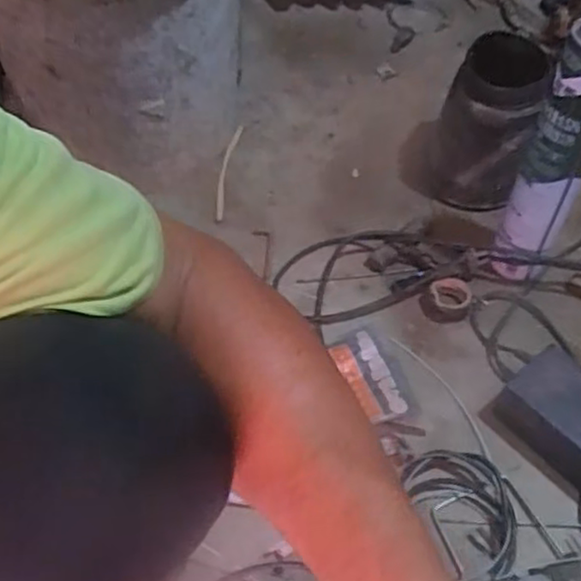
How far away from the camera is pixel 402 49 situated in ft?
3.583

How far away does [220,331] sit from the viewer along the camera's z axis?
12.81 inches

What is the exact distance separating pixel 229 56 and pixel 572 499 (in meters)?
0.607

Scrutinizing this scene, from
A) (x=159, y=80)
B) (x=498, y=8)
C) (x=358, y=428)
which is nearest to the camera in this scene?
(x=358, y=428)

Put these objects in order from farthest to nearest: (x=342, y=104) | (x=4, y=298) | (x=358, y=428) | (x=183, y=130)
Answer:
1. (x=342, y=104)
2. (x=183, y=130)
3. (x=358, y=428)
4. (x=4, y=298)

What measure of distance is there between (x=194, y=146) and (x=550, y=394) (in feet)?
1.713

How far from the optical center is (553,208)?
718 mm

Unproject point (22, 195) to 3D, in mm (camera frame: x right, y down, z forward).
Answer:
(-92, -32, 243)

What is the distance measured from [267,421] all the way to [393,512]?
0.071 metres

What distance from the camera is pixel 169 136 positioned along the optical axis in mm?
826

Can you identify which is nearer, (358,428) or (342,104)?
(358,428)

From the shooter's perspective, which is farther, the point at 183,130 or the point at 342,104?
the point at 342,104

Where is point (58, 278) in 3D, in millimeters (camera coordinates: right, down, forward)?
(-81, -4, 245)

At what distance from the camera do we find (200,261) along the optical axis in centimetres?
33.9

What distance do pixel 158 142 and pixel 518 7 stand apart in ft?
2.238

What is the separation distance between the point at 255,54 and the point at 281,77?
0.061m

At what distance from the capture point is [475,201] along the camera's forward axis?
86.4 centimetres

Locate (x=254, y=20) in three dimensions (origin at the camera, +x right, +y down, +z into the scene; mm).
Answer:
(-57, -429, 1121)

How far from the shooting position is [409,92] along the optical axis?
3.398 ft

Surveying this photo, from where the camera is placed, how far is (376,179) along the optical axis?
92.0 centimetres

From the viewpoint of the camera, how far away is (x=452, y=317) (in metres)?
0.759

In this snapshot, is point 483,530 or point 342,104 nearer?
point 483,530

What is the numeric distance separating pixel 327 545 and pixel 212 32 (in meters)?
0.602
